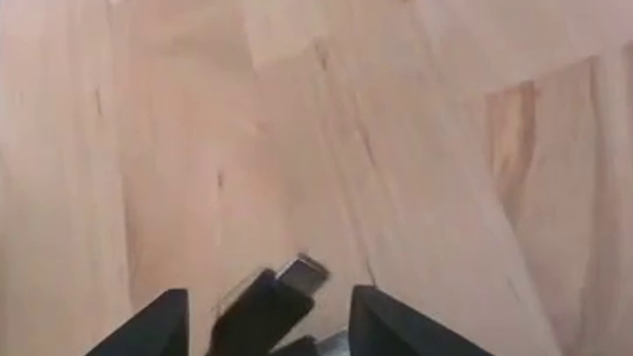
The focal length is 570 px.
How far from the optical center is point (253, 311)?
115mm

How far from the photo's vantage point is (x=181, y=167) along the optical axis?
15.7cm

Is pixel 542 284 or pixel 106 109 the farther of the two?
pixel 106 109

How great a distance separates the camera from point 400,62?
14.7 cm

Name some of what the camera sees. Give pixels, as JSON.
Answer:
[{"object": "black USB cable", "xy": [269, 341]}]

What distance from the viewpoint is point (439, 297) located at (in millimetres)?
122

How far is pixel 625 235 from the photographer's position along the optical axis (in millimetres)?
116

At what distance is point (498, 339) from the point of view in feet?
0.38

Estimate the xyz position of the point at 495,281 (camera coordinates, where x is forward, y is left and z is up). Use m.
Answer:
(0.120, -0.035, -0.021)

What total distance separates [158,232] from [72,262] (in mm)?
30

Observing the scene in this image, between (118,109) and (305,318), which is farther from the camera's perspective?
(118,109)

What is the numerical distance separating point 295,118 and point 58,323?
8.8 cm

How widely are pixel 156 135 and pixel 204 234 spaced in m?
0.04

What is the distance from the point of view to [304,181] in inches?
5.62

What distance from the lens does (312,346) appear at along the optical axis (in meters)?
0.12

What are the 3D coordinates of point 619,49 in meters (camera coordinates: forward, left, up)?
(0.131, -0.061, 0.026)

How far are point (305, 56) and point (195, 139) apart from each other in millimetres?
38

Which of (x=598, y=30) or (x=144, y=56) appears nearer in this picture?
(x=598, y=30)
